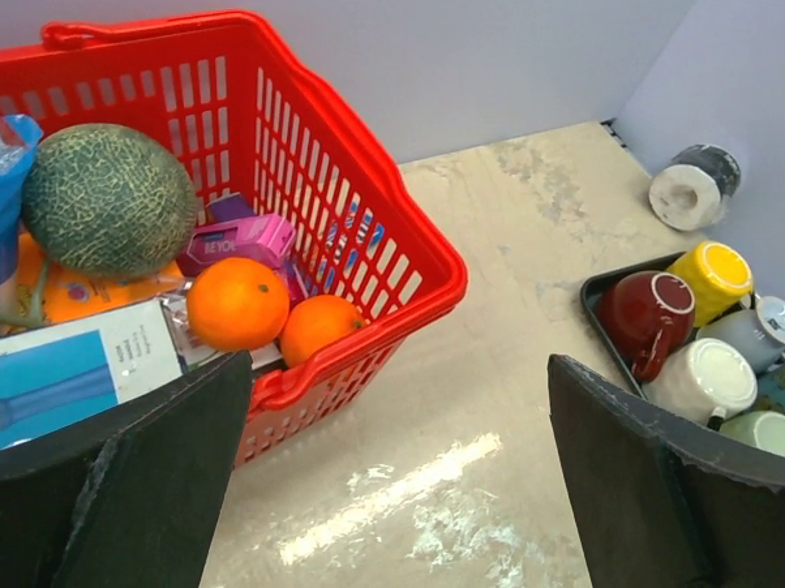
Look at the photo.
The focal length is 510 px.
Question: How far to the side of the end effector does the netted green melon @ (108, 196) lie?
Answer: 8.2 inches to the left

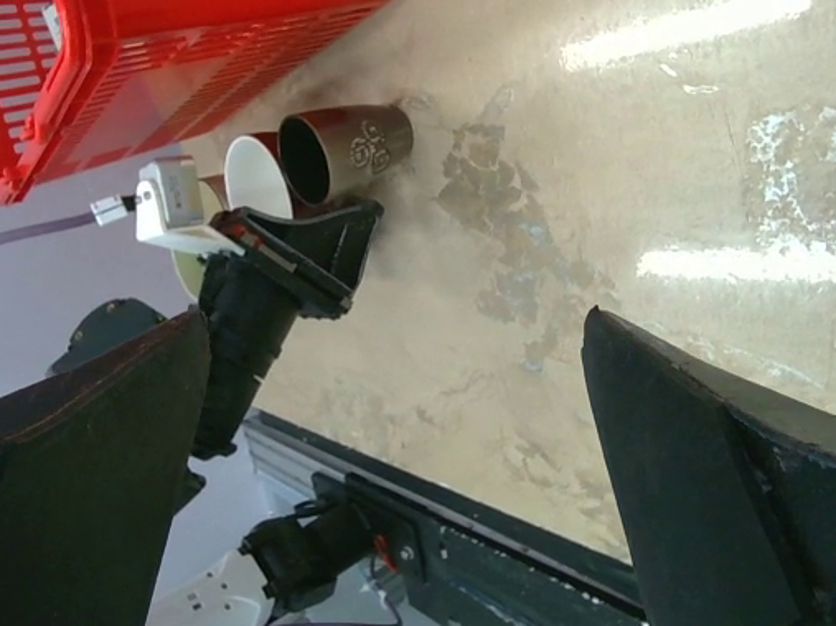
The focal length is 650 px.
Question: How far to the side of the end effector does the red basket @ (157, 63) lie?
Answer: 5.7 inches to the left

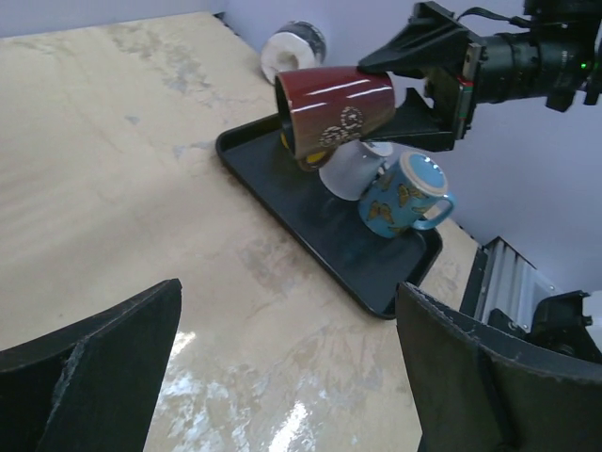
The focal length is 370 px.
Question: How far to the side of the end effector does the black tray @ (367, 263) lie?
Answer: 3.8 inches to the right

